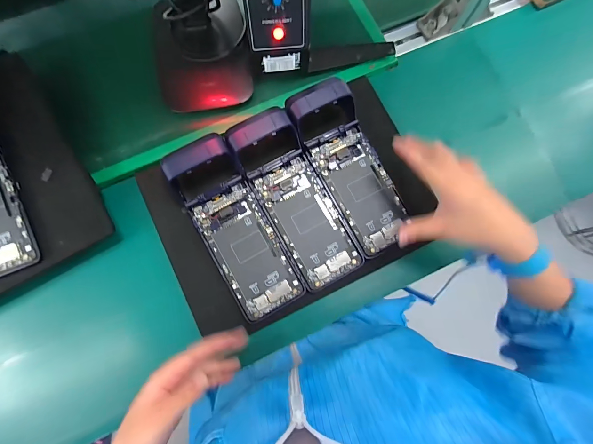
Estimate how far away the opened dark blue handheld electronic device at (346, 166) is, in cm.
37.5
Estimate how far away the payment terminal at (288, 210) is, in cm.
36.6
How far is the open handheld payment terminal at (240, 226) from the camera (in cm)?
35.8
